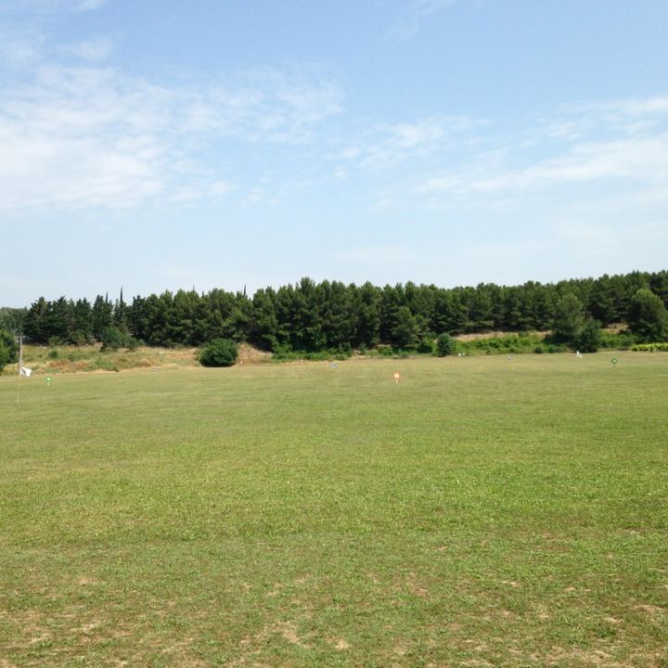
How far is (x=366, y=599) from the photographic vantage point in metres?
7.14

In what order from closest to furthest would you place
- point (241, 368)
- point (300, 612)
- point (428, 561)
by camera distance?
point (300, 612)
point (428, 561)
point (241, 368)

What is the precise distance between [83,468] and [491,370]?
42963 mm

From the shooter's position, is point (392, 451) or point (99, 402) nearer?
point (392, 451)

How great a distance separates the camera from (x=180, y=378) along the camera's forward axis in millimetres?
54375

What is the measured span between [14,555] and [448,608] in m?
6.49

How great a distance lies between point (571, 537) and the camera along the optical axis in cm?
925

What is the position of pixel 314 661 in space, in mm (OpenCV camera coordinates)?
(-179, 3084, 5758)

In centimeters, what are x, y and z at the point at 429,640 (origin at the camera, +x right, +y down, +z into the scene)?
(95, 308, 612)

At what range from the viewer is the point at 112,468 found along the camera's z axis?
1546 cm

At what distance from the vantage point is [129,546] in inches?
372

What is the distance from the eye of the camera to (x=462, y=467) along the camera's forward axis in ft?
47.1

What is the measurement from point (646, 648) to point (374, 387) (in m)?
33.8

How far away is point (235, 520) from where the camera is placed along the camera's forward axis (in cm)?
1066

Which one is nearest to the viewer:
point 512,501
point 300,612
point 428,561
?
point 300,612

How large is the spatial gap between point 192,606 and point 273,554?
1.99 m

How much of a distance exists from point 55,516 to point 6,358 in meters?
66.9

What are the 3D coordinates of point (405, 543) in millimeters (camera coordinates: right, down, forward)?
(1085, 3156, 9211)

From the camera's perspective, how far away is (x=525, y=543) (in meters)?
9.06

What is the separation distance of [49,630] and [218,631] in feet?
6.09

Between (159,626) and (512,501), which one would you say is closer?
(159,626)

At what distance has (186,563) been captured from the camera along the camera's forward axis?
860 cm

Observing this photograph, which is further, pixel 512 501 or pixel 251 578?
pixel 512 501
